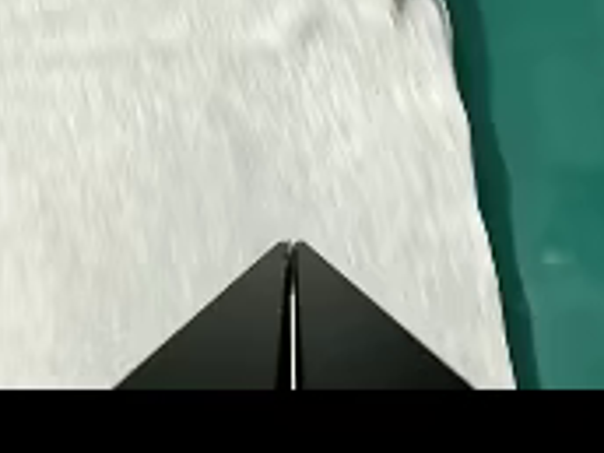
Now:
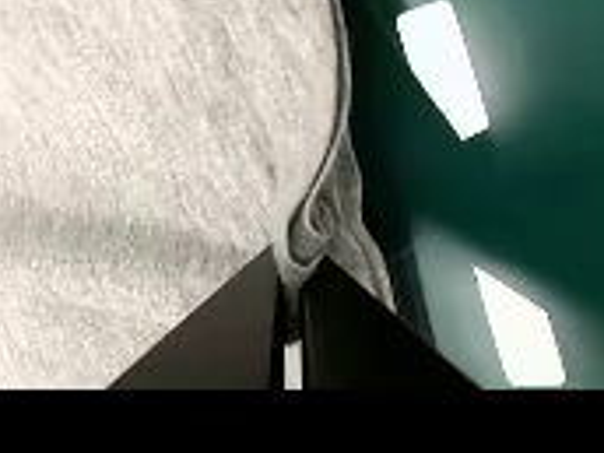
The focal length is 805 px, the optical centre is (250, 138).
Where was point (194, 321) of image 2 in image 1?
on the gripper
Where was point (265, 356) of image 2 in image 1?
on the gripper
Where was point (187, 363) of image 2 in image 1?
on the gripper
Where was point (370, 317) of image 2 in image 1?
on the gripper
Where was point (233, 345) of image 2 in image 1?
on the gripper
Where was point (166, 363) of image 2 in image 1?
on the gripper
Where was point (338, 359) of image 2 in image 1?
on the gripper
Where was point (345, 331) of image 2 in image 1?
on the gripper
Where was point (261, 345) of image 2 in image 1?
on the gripper
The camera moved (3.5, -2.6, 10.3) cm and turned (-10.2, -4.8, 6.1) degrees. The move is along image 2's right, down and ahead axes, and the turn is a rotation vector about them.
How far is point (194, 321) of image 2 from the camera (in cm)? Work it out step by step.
In image 1: it moves with the camera, so can't triangulate
Depth by eye: about 12.4 cm
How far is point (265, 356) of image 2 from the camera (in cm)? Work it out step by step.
In image 1: it moves with the camera, so can't triangulate
Depth by eye: about 11.4 cm
